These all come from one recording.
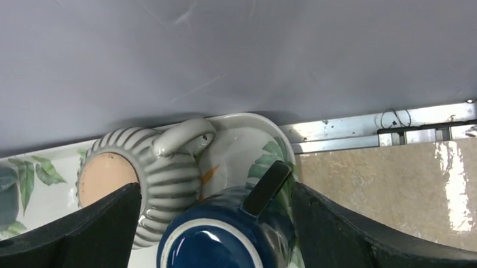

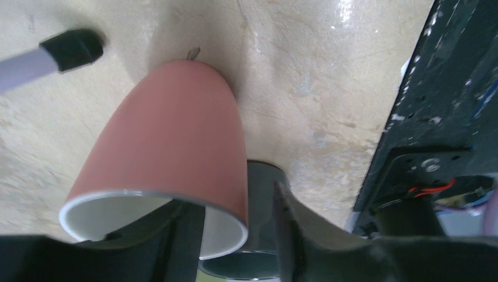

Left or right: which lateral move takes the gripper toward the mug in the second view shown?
Left.

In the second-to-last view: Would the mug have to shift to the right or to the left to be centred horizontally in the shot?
Right.

